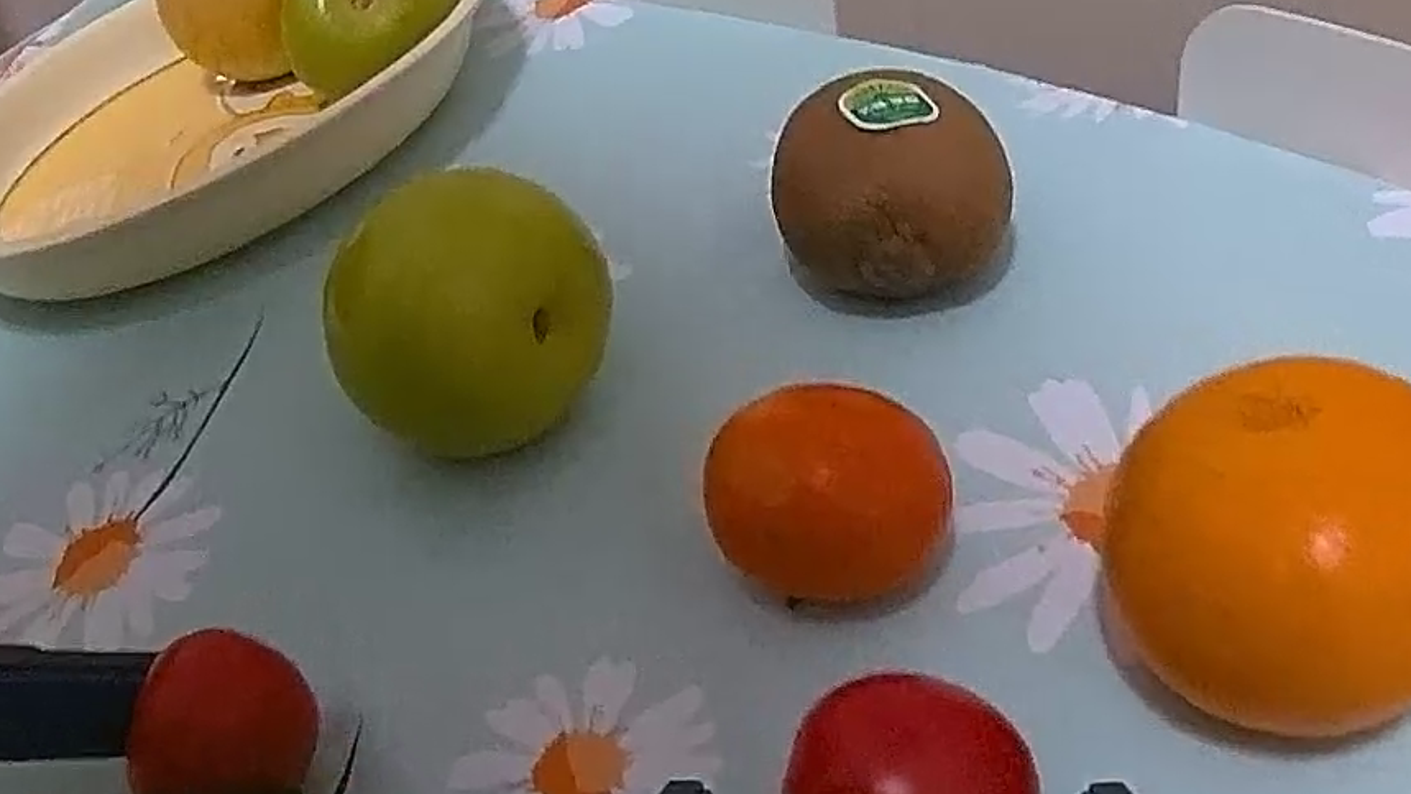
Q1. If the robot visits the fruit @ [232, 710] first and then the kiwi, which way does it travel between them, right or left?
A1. right

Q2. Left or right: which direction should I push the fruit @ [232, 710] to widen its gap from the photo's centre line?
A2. left

